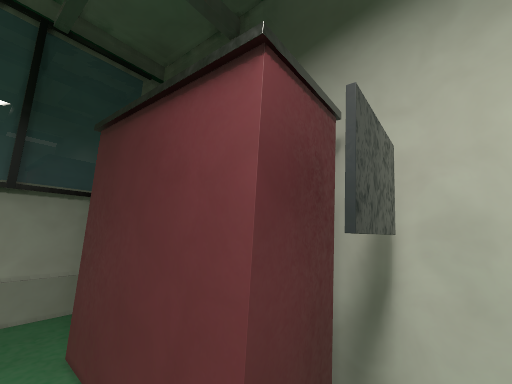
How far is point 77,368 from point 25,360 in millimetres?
481

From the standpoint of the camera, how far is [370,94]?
156.4 cm

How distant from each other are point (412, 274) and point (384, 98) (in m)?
1.069

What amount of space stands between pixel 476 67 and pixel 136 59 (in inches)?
139.97

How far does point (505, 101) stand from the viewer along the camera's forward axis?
1.153 m

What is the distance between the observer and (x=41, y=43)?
7.732 feet

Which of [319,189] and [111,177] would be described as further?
[111,177]

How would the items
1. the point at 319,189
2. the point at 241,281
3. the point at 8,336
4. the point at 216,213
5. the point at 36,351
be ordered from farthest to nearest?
the point at 8,336 > the point at 36,351 > the point at 319,189 > the point at 216,213 > the point at 241,281

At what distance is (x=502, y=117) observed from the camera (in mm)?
1151

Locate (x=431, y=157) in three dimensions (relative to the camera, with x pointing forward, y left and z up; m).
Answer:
(1.306, -0.971, 0.191)

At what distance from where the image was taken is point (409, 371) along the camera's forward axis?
4.042 feet

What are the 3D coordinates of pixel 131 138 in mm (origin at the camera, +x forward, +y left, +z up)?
(1554, 820, 352)

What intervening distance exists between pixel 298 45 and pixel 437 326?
7.074 ft

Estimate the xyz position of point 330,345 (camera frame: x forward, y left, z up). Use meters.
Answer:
(1.275, -0.403, -0.830)

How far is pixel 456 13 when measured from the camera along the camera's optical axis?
4.365ft

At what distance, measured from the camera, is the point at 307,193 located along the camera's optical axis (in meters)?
1.132

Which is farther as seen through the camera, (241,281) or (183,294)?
(183,294)

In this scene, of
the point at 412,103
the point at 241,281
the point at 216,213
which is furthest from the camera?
the point at 412,103

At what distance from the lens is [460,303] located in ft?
3.768

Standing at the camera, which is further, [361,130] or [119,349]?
[119,349]

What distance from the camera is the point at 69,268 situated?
2.525 metres

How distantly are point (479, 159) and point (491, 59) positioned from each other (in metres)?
0.523

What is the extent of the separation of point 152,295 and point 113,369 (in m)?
0.541
